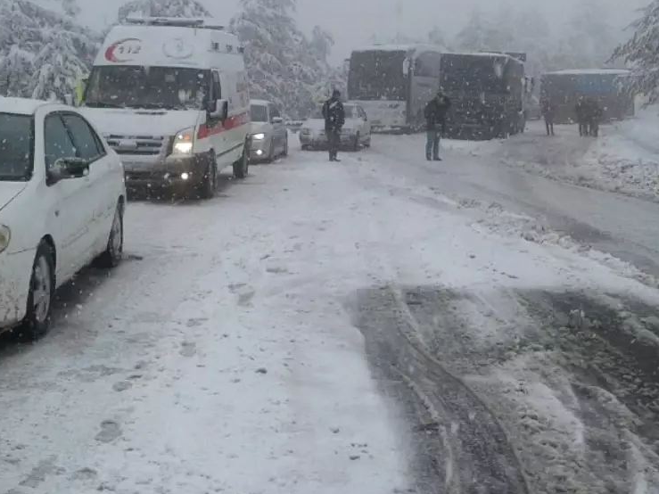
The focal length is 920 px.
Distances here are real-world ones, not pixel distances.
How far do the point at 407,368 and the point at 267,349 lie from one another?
0.98 meters

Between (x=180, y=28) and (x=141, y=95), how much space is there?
164 cm

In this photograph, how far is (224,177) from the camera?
65.2 ft

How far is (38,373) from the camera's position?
5800 mm

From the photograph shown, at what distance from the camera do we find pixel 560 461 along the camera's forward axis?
441 centimetres

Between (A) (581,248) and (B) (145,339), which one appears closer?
(B) (145,339)

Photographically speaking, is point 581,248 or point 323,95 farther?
point 323,95

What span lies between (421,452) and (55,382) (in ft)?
7.74

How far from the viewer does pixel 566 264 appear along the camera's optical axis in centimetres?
926

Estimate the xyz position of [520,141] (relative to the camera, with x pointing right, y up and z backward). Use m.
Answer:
(7.44, 4.12, -35.47)

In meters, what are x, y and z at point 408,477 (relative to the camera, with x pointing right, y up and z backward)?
(0.37, -1.07, -4.25)

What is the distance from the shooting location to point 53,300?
6965mm

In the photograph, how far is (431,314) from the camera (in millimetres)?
7310

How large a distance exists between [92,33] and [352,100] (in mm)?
11459

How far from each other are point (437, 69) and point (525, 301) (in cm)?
3432

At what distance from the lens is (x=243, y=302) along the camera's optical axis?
762 cm

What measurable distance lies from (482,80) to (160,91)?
23.4m

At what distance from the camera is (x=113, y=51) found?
15.5 m

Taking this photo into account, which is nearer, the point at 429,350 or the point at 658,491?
the point at 658,491

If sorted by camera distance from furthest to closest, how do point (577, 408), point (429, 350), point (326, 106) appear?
point (326, 106), point (429, 350), point (577, 408)

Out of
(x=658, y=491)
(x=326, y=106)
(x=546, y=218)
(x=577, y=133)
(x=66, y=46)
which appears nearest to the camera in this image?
(x=658, y=491)

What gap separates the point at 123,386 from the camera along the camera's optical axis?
217 inches

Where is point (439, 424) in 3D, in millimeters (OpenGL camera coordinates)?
(591, -958, -4924)
